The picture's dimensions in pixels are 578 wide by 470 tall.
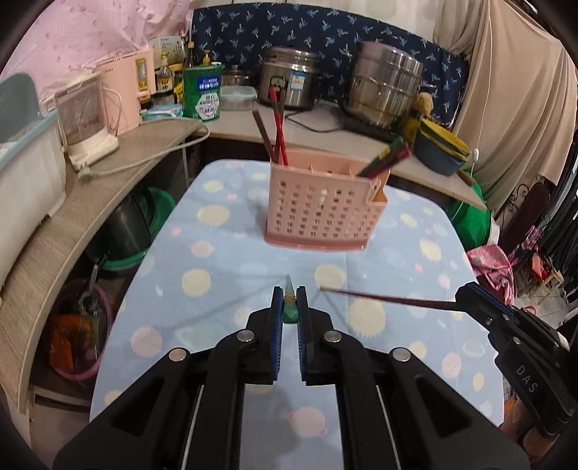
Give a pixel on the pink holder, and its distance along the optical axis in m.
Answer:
[321, 206], 0.319 m

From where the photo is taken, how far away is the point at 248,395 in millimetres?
208

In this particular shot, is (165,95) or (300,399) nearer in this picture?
(300,399)

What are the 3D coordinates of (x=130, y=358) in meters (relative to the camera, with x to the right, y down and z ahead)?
(-0.210, 0.163, 0.201)

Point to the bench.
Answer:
(224, 253)

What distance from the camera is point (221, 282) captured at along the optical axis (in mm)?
308

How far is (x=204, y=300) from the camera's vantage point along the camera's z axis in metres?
0.285

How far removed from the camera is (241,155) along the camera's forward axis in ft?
2.366

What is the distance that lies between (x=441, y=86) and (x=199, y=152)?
3.845ft

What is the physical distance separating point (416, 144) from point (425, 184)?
0.227 m

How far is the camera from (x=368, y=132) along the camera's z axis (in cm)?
72.1

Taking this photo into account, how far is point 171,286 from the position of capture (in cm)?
28.8

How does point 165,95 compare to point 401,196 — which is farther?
point 165,95

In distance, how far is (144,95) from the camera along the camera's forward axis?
0.457 meters

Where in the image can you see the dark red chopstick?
(386, 298)

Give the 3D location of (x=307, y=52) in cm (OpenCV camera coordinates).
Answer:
(6.9, -69.3, 63.3)

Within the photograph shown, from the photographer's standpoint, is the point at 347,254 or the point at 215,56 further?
the point at 215,56

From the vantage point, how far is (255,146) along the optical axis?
26.30 inches

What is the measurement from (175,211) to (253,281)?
21.9cm

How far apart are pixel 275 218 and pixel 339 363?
0.937 ft
